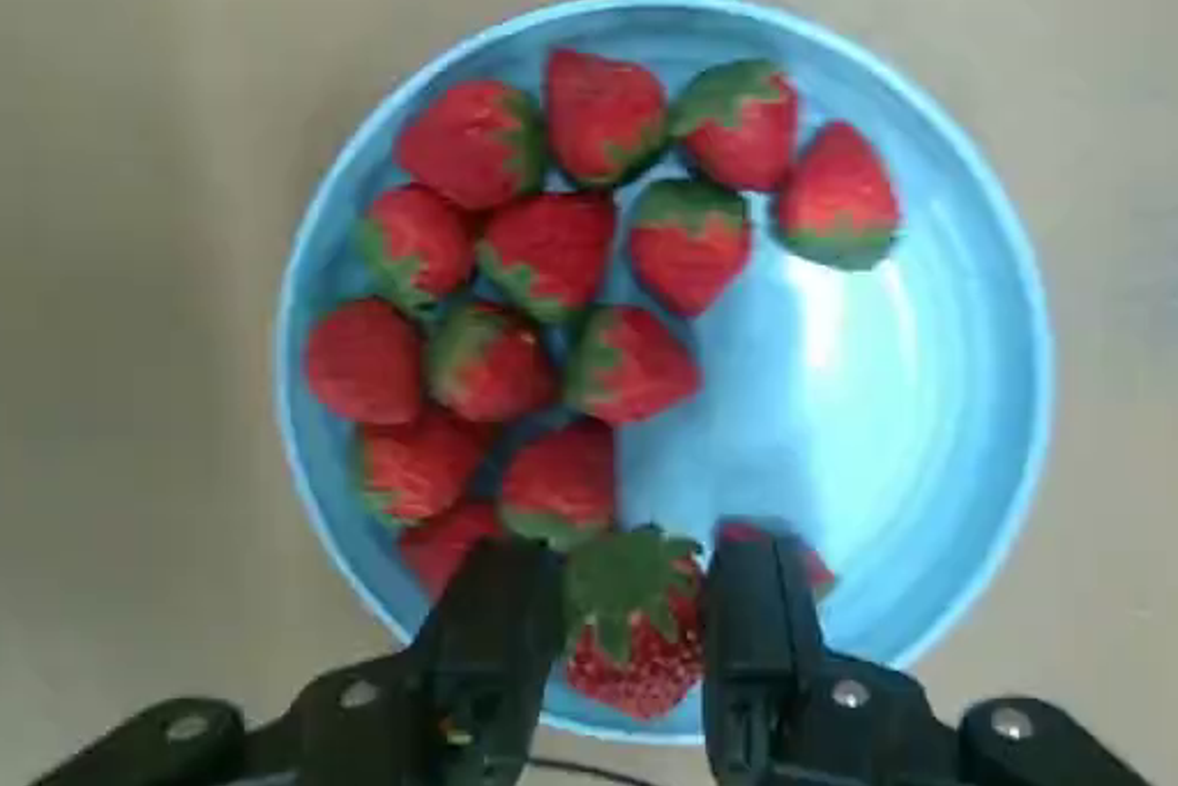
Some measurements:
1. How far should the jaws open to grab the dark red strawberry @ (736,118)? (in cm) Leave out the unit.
2.9
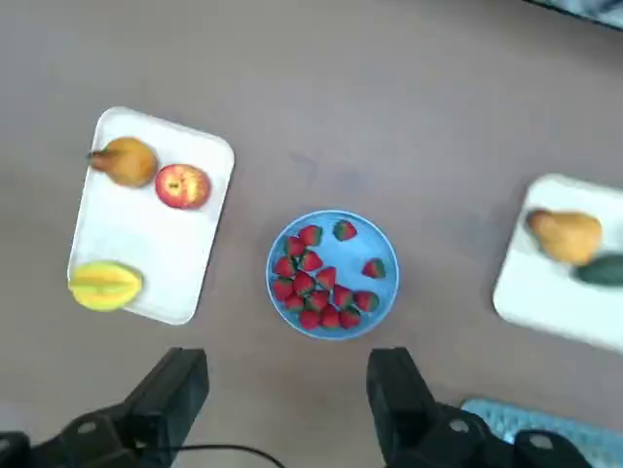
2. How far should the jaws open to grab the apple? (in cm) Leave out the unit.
7.6
